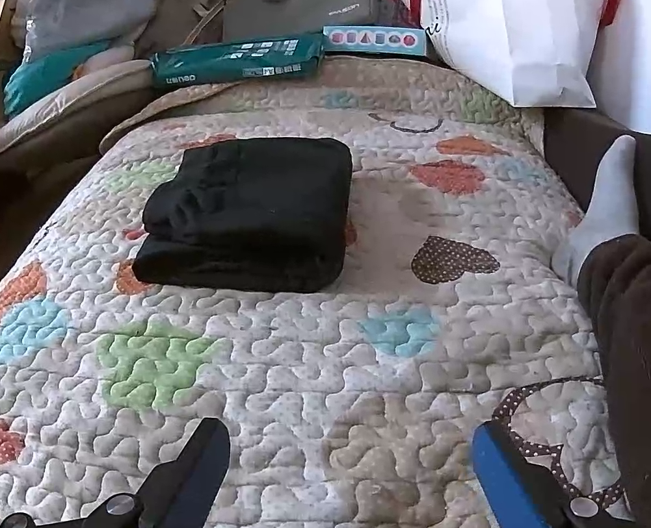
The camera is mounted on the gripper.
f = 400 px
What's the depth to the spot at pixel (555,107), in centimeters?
55.9
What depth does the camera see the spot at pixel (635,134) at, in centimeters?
35.8
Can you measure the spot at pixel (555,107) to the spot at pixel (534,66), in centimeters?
9.1
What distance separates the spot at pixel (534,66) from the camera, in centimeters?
50.7
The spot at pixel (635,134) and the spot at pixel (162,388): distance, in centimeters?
54.3
